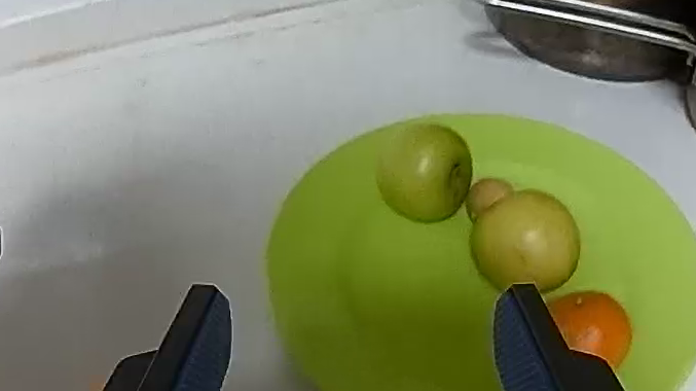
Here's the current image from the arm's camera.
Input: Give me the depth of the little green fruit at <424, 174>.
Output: 31.2 cm.
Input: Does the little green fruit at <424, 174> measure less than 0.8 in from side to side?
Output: No.
